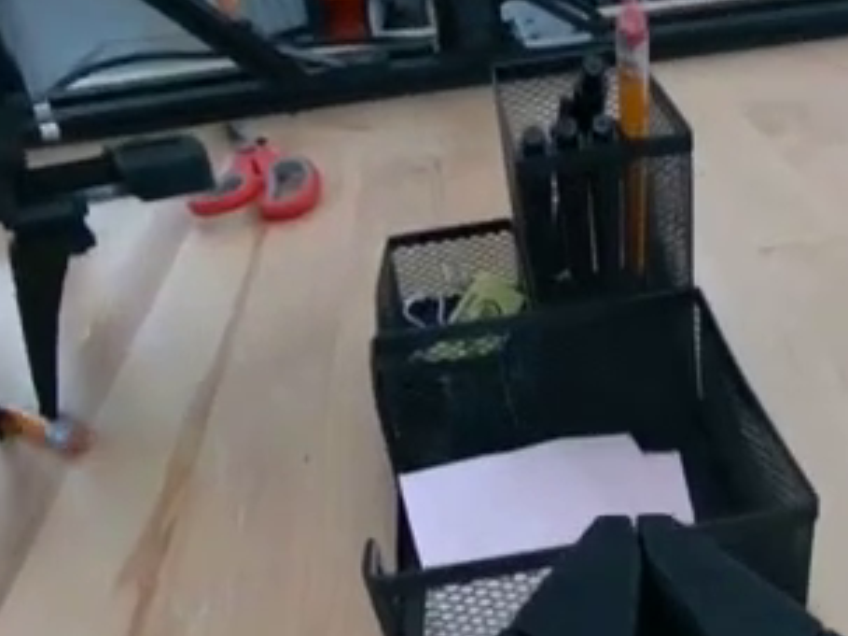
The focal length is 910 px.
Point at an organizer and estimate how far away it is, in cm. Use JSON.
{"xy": [533, 82], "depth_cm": 32.5}
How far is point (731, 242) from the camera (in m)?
0.410
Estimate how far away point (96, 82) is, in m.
0.706
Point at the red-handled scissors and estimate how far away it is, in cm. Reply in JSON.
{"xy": [272, 180], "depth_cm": 50.8}
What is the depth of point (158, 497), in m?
0.305
